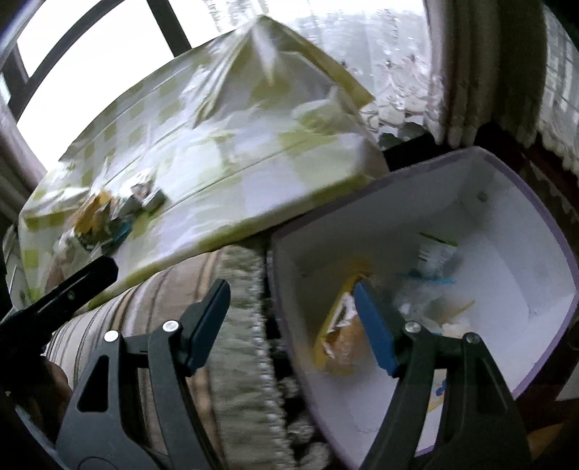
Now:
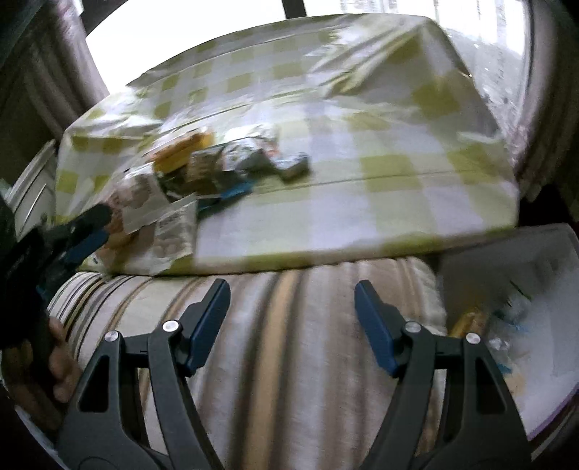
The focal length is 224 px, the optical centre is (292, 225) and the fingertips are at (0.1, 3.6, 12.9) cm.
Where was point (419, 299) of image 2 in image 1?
[211, 280]
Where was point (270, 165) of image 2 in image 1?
[140, 205]
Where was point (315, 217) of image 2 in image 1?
[163, 236]
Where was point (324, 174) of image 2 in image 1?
[174, 198]
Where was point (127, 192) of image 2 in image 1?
[62, 254]
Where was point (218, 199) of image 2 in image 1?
[112, 242]
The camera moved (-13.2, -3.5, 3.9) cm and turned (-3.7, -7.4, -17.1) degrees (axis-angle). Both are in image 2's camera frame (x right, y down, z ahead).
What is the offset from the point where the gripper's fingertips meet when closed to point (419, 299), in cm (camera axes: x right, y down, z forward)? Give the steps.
Match in image 1: (211, 280)
Lens distortion: too large to triangulate
Depth by eye ≈ 12.5 cm
Right of the camera ≈ 8.4 cm
Down from the camera ≈ 4.9 cm
From the fingertips = (right, down, depth) - fingertips = (8.4, 4.9, 12.5) - (0.1, 3.6, 12.9) = (8.3, 1.3, -0.4) cm
Between the fingers? no
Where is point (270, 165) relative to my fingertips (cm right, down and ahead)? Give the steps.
Match in image 1: (140, 205)
Lens distortion: too large to triangulate
Depth by eye ≈ 24.2 cm
Right of the camera ≈ -2.5 cm
Down from the camera ≈ -6.8 cm
From the fingertips = (right, down, depth) - fingertips = (-2.5, -6.8, 24.2) - (0.1, 3.6, 12.9) = (-2.6, -10.4, 11.3) cm
Between the fingers? no
